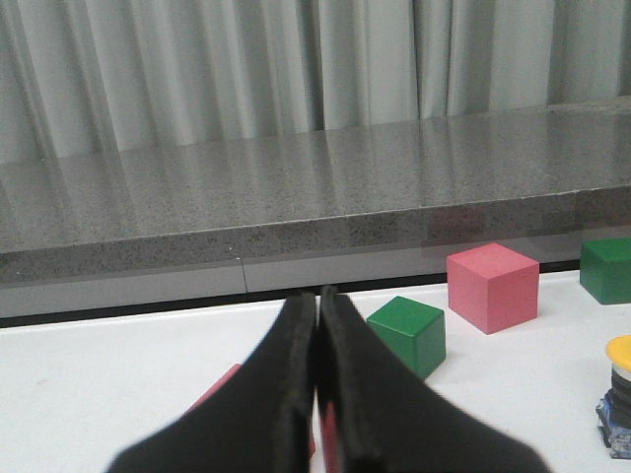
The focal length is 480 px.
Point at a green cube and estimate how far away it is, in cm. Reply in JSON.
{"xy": [410, 325], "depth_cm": 40.4}
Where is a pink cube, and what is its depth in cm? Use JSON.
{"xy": [491, 280], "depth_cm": 44.5}
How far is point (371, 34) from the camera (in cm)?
108.1
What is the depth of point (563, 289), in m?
0.523
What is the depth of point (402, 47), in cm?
108.8
